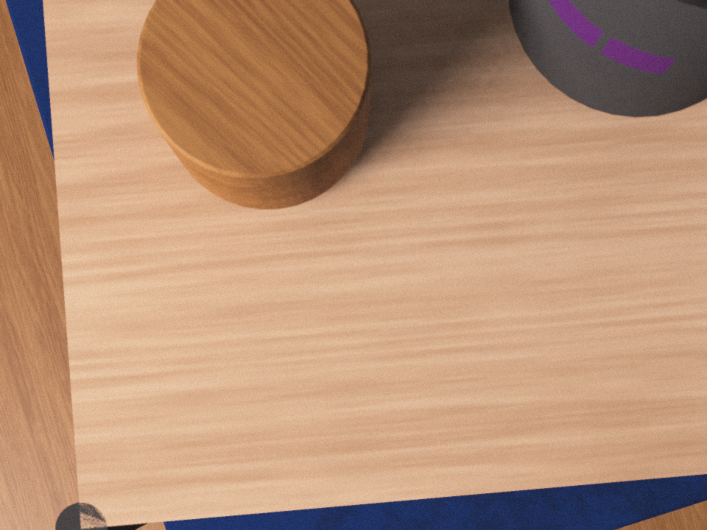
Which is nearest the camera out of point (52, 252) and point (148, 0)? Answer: point (148, 0)
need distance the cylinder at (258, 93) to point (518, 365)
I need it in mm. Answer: 104 mm
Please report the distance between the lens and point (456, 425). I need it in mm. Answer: 424 mm
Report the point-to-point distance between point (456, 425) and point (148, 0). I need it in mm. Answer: 135 mm
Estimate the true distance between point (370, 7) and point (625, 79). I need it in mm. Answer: 79 mm
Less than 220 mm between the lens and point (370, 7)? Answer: no
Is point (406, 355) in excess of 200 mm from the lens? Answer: yes
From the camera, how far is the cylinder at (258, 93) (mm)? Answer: 371 mm
